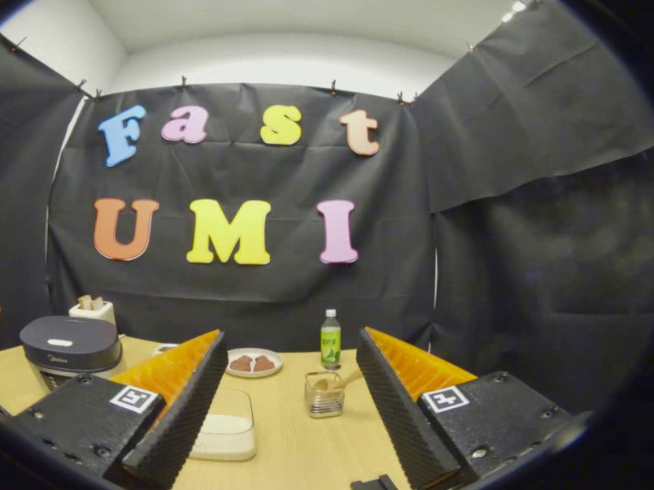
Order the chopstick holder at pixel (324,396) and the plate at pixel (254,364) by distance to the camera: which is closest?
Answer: It's the chopstick holder.
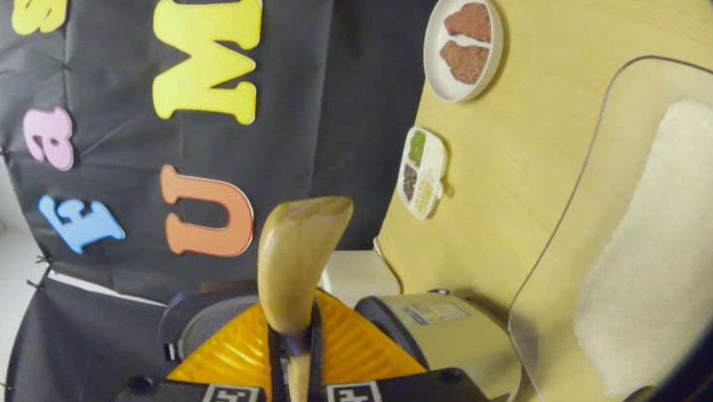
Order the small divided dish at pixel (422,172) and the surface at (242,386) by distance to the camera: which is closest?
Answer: It's the surface at (242,386).
